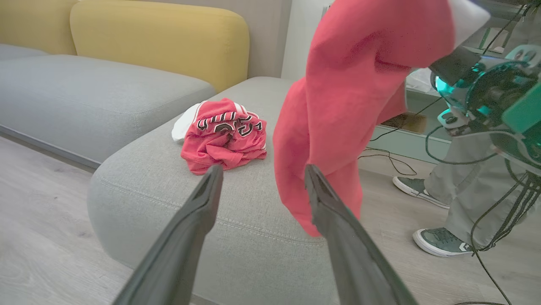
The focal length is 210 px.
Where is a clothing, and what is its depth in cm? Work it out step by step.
Location: (226, 134)
Edges: (182, 145), (264, 120)
Apparent size = √((264 - 182)² + (145 - 120)²) = 86 px
True size ≈ 17.0 cm
Distance = focal length × true size / apparent size = 210 × 17.0 / 86 = 41.5 cm
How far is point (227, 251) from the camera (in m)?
0.359
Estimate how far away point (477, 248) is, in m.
0.674
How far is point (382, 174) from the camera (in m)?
1.168
